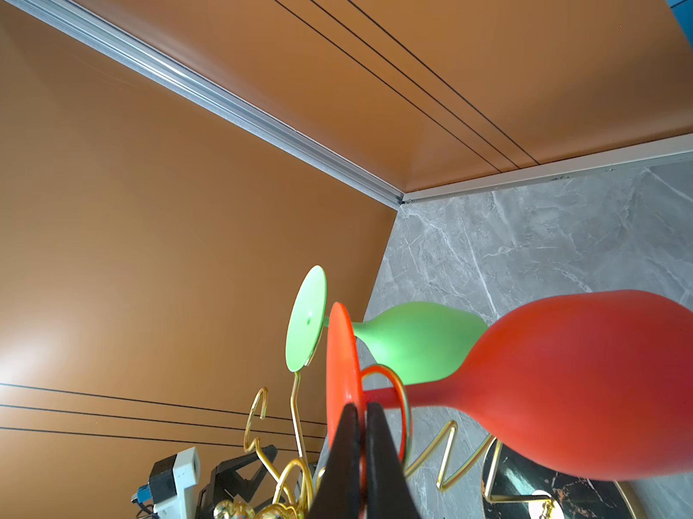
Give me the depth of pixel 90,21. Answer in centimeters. I'd estimate 54.9 cm.
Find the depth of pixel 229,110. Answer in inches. Somewhere near 25.6 in.
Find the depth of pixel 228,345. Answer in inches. I'd say 28.0 in.
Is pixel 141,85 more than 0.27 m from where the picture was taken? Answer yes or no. Yes.
